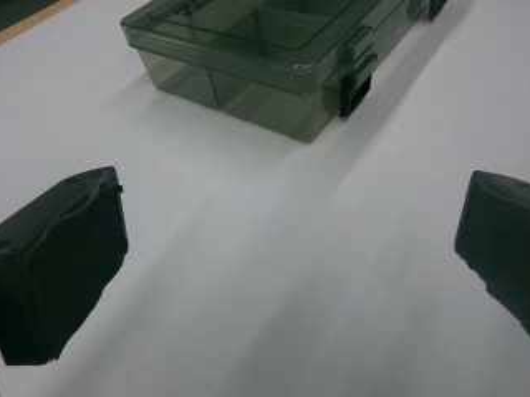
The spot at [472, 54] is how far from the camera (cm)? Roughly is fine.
22 centimeters.

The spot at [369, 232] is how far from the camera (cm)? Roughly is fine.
15 centimeters.

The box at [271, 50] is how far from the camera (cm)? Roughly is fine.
17 centimeters.

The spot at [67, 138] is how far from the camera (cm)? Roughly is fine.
22 centimeters.

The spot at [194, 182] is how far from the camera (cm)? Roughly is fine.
18 centimeters.

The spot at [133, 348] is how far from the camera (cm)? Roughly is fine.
13 centimeters.

